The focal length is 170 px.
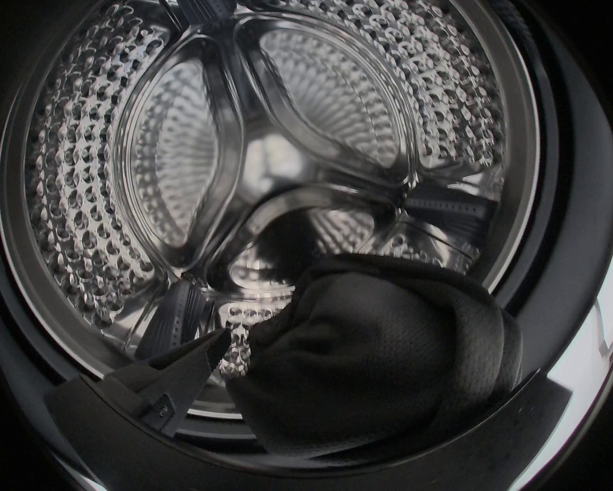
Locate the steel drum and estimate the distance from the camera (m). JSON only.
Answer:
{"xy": [191, 147], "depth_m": 0.152}

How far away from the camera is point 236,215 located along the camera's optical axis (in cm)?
18.3

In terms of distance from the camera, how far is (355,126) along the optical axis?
0.184 meters

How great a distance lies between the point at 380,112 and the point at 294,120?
0.129 meters

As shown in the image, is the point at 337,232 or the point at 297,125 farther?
the point at 337,232

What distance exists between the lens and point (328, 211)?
0.212 m

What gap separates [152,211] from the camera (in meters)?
0.178

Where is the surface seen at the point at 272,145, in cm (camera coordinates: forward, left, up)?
(15.7, 3.4, 10.3)

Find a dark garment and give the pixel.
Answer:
[377,352]

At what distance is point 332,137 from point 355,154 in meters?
0.039

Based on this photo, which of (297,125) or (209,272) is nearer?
(297,125)

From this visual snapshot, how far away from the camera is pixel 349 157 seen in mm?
192

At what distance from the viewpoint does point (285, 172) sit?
0.561ft

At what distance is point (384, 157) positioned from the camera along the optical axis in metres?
0.209

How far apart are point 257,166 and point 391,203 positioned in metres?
0.198

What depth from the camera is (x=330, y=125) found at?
17.3 cm

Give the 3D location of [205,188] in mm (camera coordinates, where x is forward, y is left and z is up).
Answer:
(170, 115, 65)

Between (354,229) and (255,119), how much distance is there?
0.617 ft
